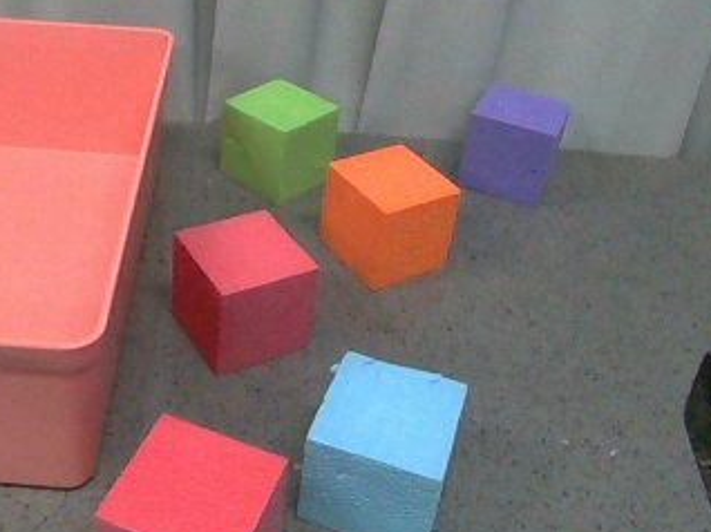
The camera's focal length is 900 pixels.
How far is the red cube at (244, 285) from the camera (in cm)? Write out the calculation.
Actual span: about 8.1 cm
Edge pixels: (228, 220), (264, 361)
Apparent span = sqrt((264 - 228)^2 + (361 - 220)^2) = 146 px
Distance = focal length * actual span / apparent span = 900 * 8.1 / 146 = 49.9 cm
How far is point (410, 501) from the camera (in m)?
0.379
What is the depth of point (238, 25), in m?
0.681
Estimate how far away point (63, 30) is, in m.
0.621
